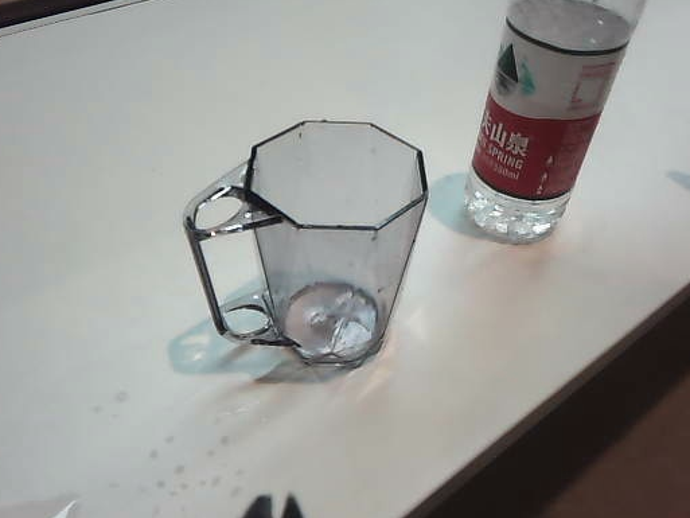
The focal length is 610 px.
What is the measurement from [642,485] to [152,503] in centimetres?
88.6

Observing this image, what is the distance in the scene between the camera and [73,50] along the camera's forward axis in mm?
532

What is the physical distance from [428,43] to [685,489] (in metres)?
0.78

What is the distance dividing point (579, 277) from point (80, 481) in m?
0.28

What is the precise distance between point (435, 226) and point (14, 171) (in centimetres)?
28.5

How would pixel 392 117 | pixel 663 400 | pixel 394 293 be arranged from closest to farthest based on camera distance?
1. pixel 394 293
2. pixel 392 117
3. pixel 663 400

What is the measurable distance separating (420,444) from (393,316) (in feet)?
0.25

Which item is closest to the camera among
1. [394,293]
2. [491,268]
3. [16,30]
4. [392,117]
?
[394,293]

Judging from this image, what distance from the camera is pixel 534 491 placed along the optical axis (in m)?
0.91

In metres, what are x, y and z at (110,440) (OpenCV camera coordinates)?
(-0.107, 0.083, 0.277)

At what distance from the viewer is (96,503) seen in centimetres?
25.6

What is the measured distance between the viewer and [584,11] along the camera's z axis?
281 mm

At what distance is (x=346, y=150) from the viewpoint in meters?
0.28

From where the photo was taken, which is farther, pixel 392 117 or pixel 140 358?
pixel 392 117

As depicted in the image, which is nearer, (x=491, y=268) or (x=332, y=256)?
(x=332, y=256)

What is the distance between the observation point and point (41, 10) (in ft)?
1.92

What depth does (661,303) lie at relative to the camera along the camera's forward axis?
0.35 m

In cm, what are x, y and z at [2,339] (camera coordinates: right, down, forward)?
(-17.8, 4.2, 31.5)

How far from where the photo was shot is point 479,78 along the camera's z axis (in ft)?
1.72

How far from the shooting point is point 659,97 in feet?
1.68

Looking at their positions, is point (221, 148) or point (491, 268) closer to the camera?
point (491, 268)

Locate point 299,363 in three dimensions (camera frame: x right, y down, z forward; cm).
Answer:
(-2.3, 5.4, 31.1)

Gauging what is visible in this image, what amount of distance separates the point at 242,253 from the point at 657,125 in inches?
13.35
